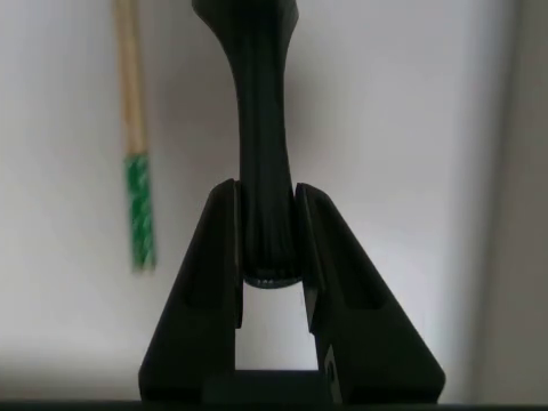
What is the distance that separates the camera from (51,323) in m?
0.230

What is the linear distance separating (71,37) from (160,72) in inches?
2.37

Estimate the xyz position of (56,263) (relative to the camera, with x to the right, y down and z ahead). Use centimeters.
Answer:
(-14.0, 3.7, 22.9)

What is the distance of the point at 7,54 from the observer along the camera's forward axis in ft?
0.697

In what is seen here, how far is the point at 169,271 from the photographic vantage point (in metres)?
0.236

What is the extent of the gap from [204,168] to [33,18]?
14.0 centimetres

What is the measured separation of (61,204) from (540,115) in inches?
11.05

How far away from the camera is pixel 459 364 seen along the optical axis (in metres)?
0.251

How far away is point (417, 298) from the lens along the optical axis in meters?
0.251

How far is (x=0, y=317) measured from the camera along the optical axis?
0.224 m

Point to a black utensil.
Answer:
[263,103]

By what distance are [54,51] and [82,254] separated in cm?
12.9

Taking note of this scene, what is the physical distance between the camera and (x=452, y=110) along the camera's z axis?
252 millimetres

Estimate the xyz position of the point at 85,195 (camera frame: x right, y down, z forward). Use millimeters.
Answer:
(-121, -6, 230)

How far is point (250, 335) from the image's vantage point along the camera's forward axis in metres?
0.240
